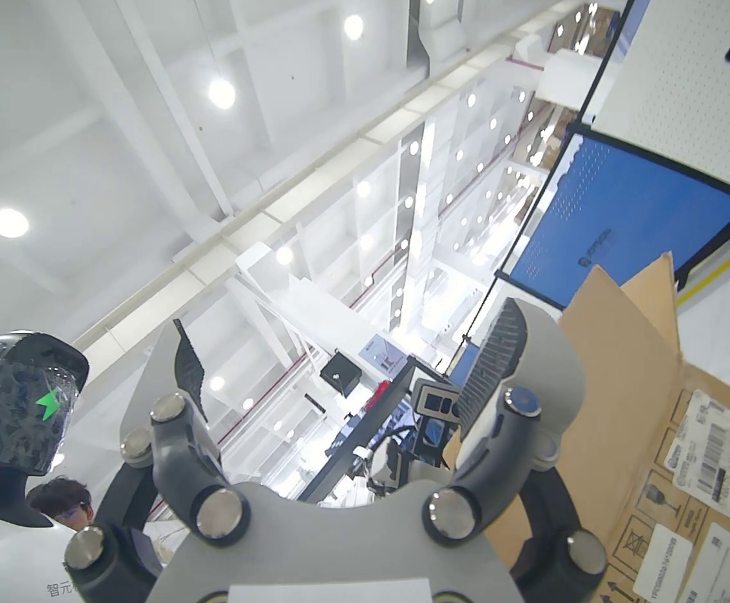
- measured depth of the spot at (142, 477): 7.5 centimetres
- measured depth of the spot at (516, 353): 9.0 centimetres
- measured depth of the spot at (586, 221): 219.7 centimetres
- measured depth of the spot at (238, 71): 371.9 centimetres
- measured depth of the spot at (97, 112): 298.1 centimetres
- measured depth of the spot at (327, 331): 459.4 centimetres
